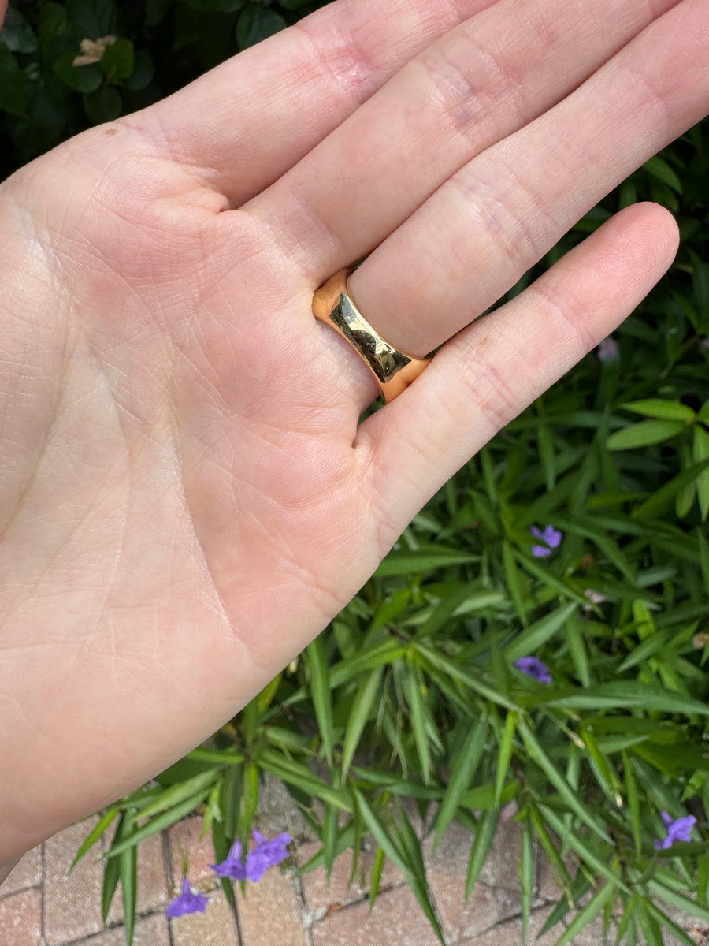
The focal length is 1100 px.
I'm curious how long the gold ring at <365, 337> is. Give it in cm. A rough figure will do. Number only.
2
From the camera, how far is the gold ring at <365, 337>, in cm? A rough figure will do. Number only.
16
